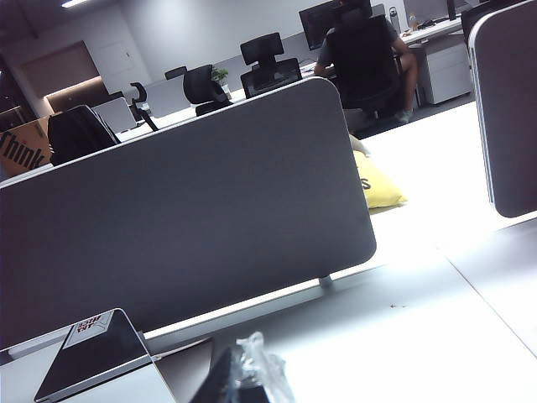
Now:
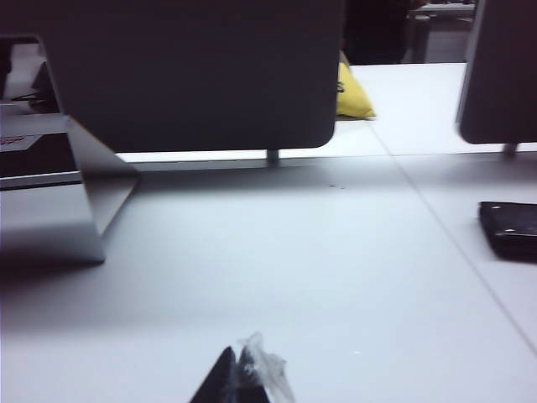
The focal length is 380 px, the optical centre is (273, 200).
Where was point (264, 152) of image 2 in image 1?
[316, 280]
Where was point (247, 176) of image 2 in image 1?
[308, 312]
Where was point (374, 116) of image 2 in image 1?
[406, 201]
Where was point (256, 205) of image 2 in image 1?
[327, 349]
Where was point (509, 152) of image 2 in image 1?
out of view
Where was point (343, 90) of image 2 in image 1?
[369, 186]
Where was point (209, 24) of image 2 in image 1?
[240, 196]
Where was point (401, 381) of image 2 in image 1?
out of view
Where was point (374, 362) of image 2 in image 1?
out of view
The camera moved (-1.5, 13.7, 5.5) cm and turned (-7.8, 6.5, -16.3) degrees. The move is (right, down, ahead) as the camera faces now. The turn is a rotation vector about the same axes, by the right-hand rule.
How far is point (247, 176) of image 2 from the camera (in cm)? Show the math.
Match in image 1: (308, 312)
Lens distortion: small
Corrected for the turn = (308, 312) rotated by (7.8, -6.5, 16.3) degrees = (240, 257)
Parallax in y = 257 - 176 = 81 px
Pixels from centre = 257 - 200 = 57 px
Depth = (focal length * move down - pixels from centre * move ahead) / parallax = (380 * 13.7 - 57 * 5.5) / 81 = (5206 - 313.5) / 81 = 4892.5 / 81 = 60.4 cm
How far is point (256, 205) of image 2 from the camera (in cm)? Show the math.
Match in image 1: (327, 349)
Lens distortion: small
Corrected for the turn = (327, 349) rotated by (7.8, -6.5, 16.3) degrees = (248, 295)
Parallax in y = 295 - 205 = 90 px
Pixels from centre = 295 - 200 = 95 px
Depth = (focal length * move down - pixels from centre * move ahead) / parallax = (380 * 13.7 - 95 * 5.5) / 90 = (5206 - 522.5) / 90 = 4683.5 / 90 = 52.0 cm
